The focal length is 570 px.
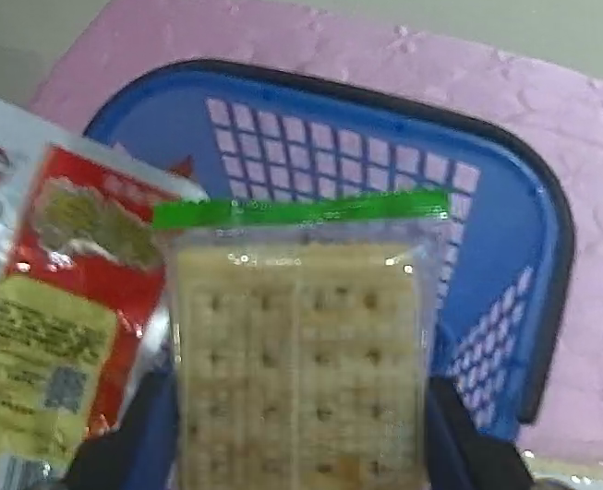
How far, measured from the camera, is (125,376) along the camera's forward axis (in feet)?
0.499

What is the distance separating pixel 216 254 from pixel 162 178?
5.1cm

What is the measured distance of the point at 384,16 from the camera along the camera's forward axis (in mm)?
984

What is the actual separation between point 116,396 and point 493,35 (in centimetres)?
97.5

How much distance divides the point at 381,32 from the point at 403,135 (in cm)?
21.9

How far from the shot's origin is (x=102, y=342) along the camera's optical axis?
0.490ft

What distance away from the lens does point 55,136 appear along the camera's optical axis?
5.63 inches

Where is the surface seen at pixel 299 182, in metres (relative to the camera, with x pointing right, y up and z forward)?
(-0.001, 0.027, 0.239)

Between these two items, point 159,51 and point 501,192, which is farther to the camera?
point 159,51

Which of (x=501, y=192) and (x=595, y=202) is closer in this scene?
(x=501, y=192)

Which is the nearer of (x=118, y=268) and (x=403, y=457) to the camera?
(x=403, y=457)

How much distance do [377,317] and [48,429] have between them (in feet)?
0.322

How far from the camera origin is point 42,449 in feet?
0.460

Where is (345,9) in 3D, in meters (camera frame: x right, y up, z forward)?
(0.084, 0.446, 1.005)

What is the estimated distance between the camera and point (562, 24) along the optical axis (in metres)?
0.927

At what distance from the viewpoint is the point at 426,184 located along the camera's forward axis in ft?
0.673

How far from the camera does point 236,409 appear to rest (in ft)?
0.353

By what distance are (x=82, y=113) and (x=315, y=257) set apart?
324 mm

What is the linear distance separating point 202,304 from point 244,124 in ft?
0.402

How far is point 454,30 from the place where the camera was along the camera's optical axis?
0.947 m

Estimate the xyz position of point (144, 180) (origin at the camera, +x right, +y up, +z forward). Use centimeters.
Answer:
(-4.5, 1.8, 15.6)

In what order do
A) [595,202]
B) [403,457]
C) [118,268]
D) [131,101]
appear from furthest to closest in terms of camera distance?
[595,202] → [131,101] → [118,268] → [403,457]

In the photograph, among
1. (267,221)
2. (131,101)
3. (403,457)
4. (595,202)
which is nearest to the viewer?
(403,457)
